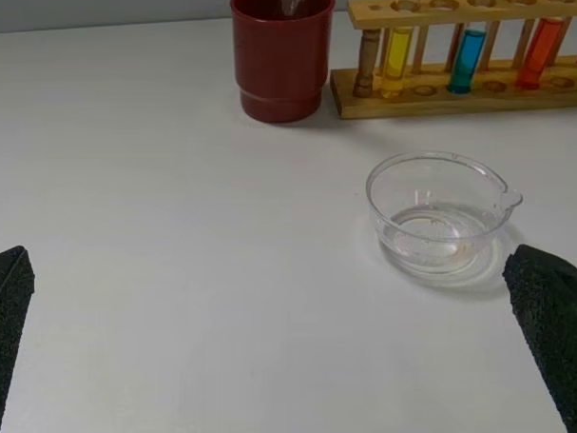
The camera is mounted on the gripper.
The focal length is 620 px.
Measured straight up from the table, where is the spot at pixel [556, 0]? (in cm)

7.6 centimetres

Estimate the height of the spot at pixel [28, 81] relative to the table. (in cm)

0.0 centimetres

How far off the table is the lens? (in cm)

28.0 centimetres

